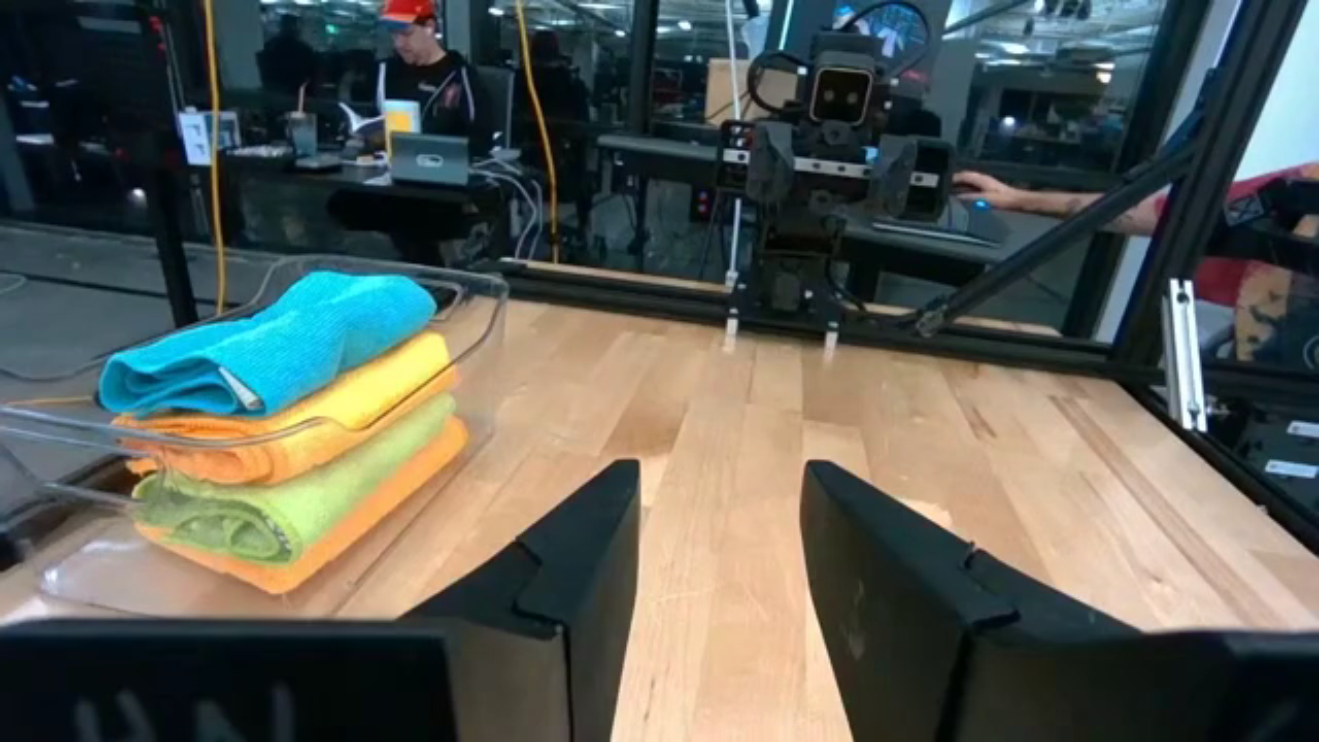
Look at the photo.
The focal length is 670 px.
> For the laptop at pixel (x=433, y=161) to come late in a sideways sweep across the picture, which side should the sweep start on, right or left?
right
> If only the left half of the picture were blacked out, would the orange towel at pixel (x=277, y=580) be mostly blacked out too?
yes
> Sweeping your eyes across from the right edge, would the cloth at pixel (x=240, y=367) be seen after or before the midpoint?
after
